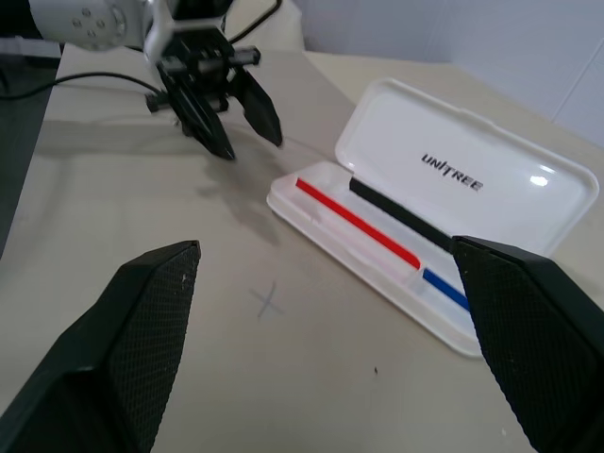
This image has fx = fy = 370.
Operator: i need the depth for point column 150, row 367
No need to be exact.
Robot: 7 cm.
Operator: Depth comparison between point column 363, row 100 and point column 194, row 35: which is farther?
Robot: point column 363, row 100
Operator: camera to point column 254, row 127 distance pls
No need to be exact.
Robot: It's roughly 30 cm from the lens.
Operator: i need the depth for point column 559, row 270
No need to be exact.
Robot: The camera is 7 cm from point column 559, row 270.
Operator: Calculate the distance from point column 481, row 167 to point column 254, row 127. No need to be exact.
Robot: Somewhere around 19 cm.
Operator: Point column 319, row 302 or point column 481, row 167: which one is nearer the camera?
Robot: The nearer one is point column 319, row 302.
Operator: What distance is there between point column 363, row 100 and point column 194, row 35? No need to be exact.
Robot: 15 cm
